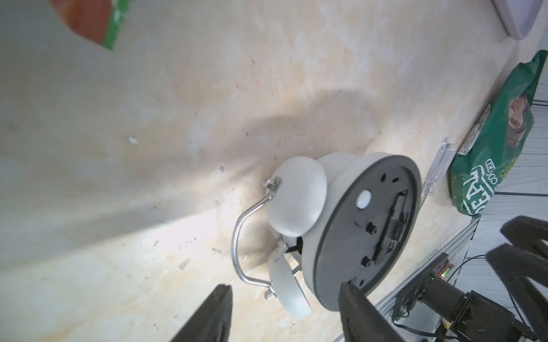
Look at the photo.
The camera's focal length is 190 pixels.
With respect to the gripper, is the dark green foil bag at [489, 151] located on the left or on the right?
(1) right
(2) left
(1)
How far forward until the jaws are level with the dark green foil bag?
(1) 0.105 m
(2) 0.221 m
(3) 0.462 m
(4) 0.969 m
(2)
